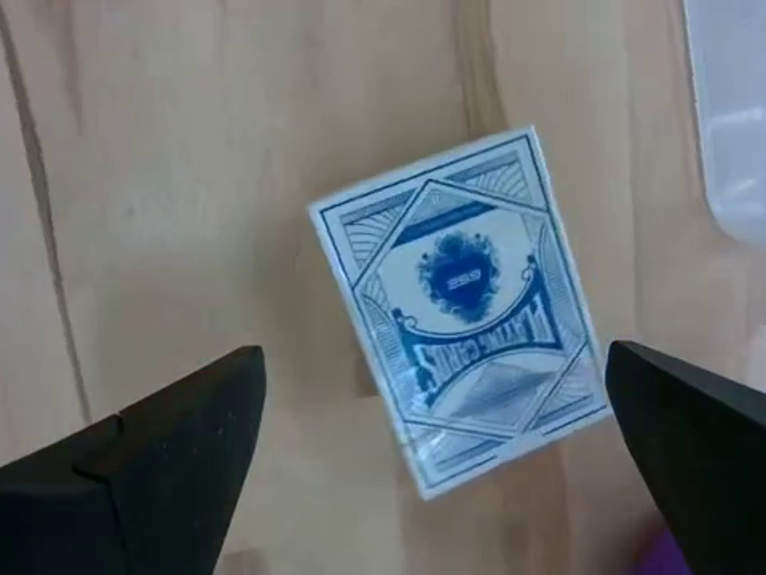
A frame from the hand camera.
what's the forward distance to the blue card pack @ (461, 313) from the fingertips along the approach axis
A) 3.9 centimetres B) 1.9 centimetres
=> A
